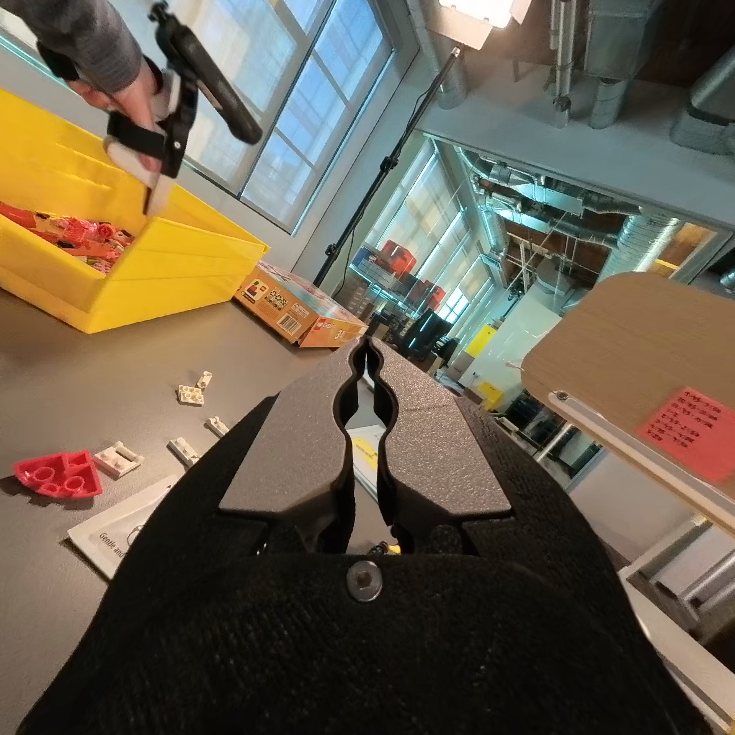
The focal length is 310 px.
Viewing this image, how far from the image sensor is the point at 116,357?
0.733 ft

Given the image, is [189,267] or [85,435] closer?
[85,435]

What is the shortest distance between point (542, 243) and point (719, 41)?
9.312 feet

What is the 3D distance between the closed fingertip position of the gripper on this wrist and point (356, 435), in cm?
20.8

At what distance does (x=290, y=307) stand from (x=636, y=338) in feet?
1.543

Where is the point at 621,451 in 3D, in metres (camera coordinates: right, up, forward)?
(0.287, -0.095, 0.348)

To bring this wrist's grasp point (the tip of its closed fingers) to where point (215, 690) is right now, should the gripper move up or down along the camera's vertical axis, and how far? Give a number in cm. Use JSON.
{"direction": "down", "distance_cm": 5.5}

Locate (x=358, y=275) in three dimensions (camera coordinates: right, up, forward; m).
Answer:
(-0.116, 1.196, 3.990)

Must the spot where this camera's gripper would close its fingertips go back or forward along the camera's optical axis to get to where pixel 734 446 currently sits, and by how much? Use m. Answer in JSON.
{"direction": "forward", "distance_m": 0.166}

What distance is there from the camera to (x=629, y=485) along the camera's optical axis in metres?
3.145

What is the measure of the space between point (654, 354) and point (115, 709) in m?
0.522

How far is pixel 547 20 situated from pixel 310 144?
2.092m

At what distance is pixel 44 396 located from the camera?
16.6 cm

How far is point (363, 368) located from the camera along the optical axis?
130 millimetres

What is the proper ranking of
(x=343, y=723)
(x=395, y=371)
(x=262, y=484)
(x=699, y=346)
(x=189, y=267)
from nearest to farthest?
(x=343, y=723) < (x=262, y=484) < (x=395, y=371) < (x=189, y=267) < (x=699, y=346)

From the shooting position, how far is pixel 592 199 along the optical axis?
10.090 feet

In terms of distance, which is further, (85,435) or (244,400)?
(244,400)

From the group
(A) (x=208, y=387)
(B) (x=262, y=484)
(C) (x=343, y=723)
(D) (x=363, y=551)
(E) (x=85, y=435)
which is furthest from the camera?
(A) (x=208, y=387)

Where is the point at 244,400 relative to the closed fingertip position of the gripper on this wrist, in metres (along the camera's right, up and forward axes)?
(-0.109, -0.043, 0.122)

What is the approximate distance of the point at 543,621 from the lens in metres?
0.045

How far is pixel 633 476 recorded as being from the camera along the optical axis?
3.138m

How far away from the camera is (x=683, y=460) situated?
1.083 ft

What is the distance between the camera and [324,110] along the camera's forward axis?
2.958m

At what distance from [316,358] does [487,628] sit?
0.454 meters

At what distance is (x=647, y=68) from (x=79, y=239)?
3.791 metres

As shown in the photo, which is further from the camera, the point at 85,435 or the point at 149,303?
the point at 149,303

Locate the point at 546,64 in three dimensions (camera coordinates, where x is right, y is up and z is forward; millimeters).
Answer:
(1537, 2599, 2648)
